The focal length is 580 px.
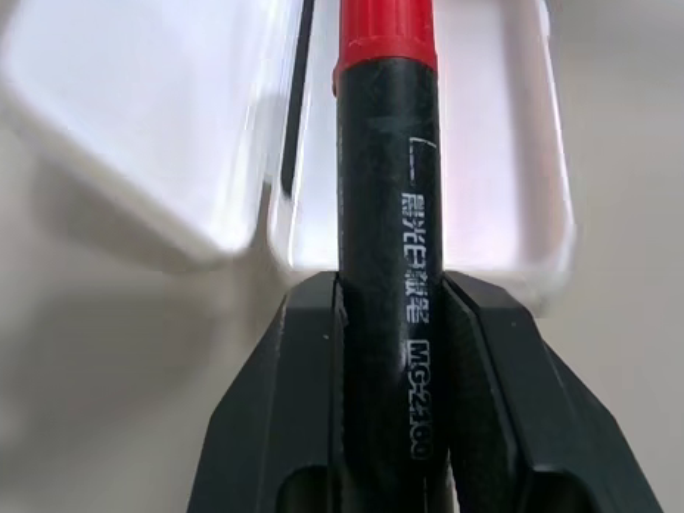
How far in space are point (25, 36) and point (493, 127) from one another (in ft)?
0.435

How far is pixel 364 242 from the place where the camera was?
9.3 centimetres

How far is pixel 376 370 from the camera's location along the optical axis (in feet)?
0.280

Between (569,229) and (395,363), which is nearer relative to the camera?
(395,363)

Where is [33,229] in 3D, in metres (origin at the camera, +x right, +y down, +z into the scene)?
(-0.110, -0.010, 0.208)

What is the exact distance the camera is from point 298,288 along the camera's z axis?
0.301 feet

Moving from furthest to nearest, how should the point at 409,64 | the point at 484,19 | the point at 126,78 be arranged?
the point at 484,19 → the point at 126,78 → the point at 409,64

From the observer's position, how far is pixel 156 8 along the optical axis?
15.2cm

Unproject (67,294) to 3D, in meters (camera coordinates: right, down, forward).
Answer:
(-0.091, 0.012, 0.194)

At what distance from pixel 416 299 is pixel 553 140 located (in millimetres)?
106

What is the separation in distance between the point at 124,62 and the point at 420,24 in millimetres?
74

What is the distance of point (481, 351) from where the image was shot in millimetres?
72

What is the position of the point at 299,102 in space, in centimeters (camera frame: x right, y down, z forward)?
(-1.4, -5.1, 19.4)

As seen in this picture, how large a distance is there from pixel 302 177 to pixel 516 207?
6.8cm

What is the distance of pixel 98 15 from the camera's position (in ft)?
0.433

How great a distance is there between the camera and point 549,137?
0.575 ft

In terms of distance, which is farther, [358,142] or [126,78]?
[126,78]

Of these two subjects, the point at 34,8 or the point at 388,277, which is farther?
the point at 34,8

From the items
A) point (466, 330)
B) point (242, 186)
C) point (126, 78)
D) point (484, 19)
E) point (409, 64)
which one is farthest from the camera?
point (484, 19)

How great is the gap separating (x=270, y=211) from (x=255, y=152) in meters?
0.021

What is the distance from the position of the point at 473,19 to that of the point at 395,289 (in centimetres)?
15.7

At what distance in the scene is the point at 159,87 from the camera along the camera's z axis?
148 millimetres

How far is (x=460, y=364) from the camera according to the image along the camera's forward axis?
81mm
